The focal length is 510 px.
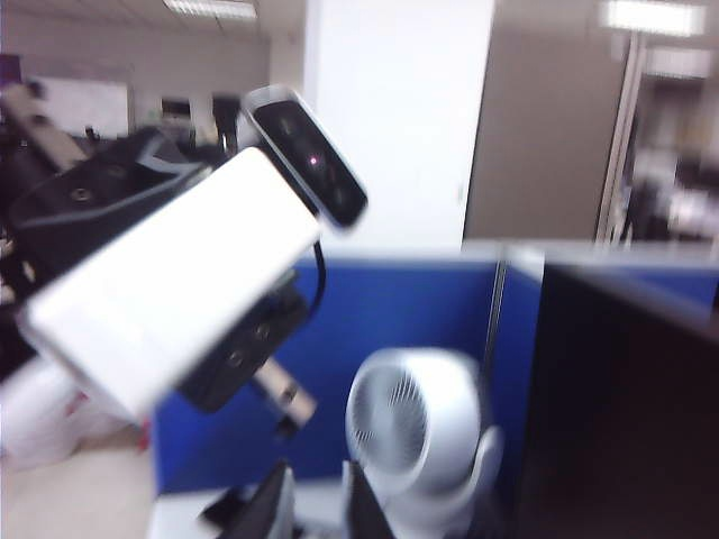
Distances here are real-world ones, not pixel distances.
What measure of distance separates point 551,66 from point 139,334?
1981mm

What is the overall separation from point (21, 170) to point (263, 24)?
5901 millimetres

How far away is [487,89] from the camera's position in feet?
5.876

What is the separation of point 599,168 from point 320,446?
156.9 centimetres

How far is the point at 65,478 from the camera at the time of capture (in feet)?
6.834

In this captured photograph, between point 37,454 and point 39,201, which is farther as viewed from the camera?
point 37,454

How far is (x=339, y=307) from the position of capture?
34.46 inches

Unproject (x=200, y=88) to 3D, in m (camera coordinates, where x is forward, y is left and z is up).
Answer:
(5.689, 1.834, 1.992)

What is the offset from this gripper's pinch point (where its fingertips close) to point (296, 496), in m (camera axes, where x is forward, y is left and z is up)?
(0.832, 0.118, -0.377)

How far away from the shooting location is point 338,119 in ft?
5.341

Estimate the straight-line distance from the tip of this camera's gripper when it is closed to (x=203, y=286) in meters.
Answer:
0.056

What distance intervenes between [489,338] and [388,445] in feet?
0.926

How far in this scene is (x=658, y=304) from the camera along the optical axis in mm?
356

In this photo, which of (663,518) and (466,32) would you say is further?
(466,32)

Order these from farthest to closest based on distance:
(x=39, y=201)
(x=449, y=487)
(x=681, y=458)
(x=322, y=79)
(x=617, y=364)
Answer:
(x=322, y=79)
(x=449, y=487)
(x=617, y=364)
(x=681, y=458)
(x=39, y=201)

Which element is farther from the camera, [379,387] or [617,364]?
[379,387]

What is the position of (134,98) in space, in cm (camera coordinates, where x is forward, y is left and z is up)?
(561.2, 253.2, 185.3)

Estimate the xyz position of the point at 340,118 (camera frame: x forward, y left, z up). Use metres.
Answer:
(1.628, 0.080, 0.476)

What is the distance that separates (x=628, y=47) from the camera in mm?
1847

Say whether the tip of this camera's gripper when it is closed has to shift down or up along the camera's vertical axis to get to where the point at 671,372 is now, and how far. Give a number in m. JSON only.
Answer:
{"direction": "down", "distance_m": 0.033}

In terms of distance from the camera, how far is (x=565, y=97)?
185.2 centimetres

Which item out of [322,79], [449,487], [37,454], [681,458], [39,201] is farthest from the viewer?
[37,454]

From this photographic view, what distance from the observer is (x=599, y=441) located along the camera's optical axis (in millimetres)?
425

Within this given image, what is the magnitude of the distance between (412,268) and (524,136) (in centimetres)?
119.3

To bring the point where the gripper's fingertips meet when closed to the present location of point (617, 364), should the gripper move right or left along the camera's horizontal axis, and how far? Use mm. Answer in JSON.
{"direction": "right", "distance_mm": 203}

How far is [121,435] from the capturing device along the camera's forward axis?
2.382 m

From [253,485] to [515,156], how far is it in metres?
1.443
